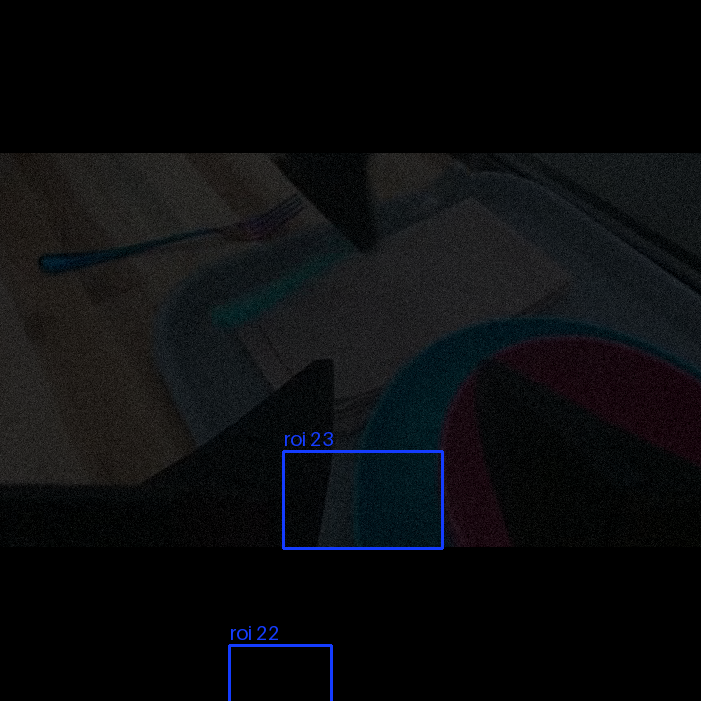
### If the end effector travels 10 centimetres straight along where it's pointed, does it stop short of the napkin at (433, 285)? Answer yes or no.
Yes

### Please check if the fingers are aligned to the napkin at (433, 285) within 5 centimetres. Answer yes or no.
No

